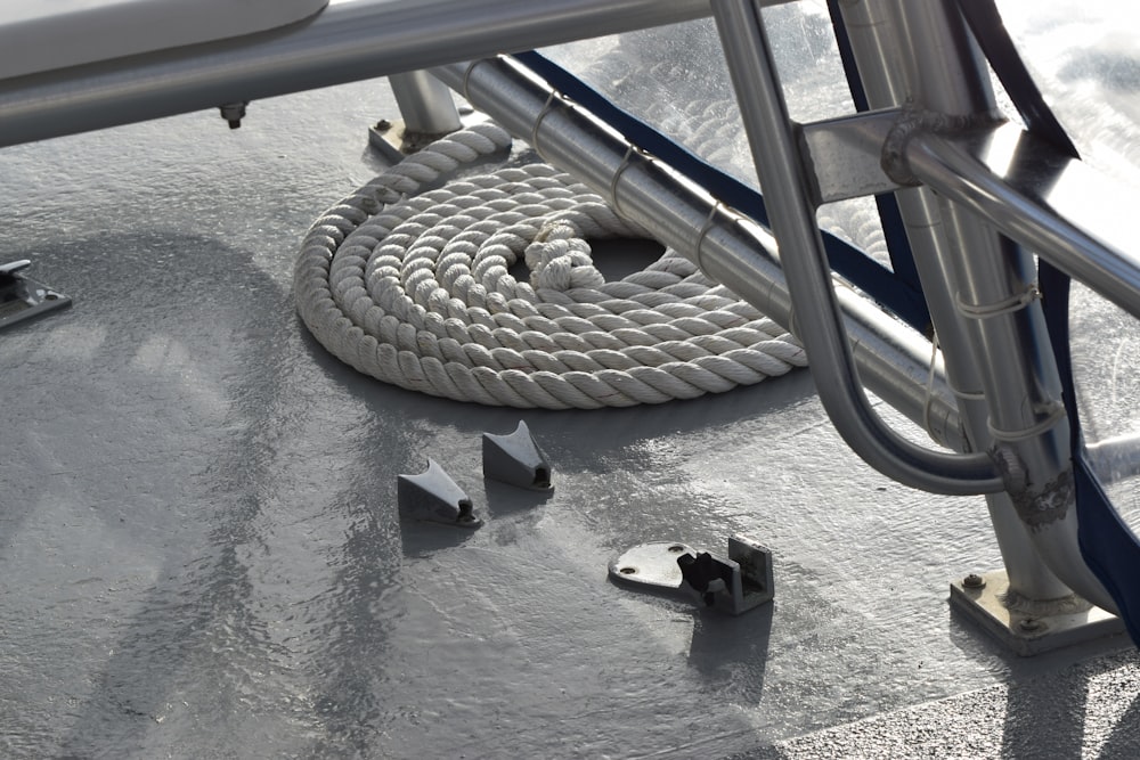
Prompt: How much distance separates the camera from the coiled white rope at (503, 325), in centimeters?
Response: Approx. 213.5 cm.

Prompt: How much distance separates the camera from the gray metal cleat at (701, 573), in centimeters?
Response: Approx. 173.6 cm.

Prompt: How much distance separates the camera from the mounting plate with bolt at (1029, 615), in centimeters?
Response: Approx. 167.7 cm.

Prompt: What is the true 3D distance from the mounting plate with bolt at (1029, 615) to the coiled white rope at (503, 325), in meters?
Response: Approx. 0.628 m.

